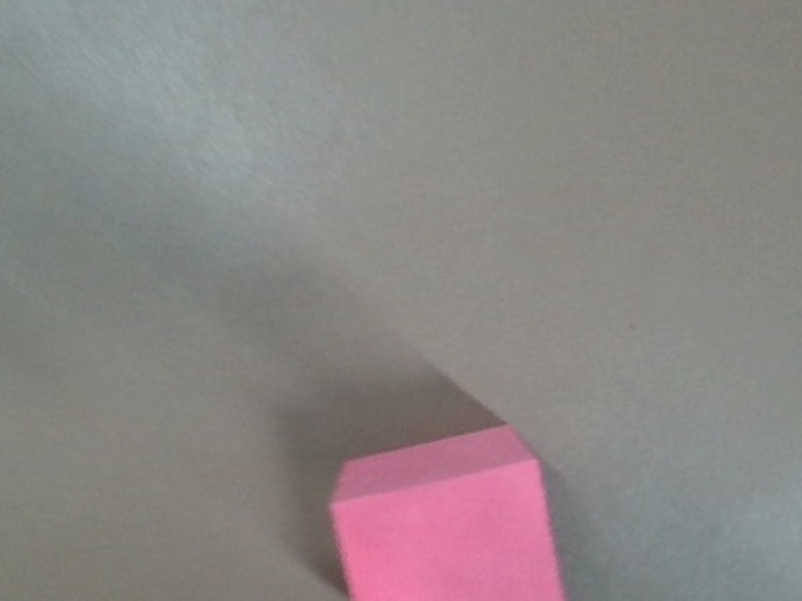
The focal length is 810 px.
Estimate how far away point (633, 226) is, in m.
0.277
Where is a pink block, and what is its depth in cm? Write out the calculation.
Position in the image: (442, 523)
Opposite edges: (349, 585), (551, 539)
Apparent size = √((551 - 349)² + (585 - 539)²) = 207 px
Actual size ≈ 5.8 cm
Depth = focal length × actual size / apparent size = 810 × 5.8 / 207 = 22.7 cm
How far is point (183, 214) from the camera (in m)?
0.275
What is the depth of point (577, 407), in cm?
28.3
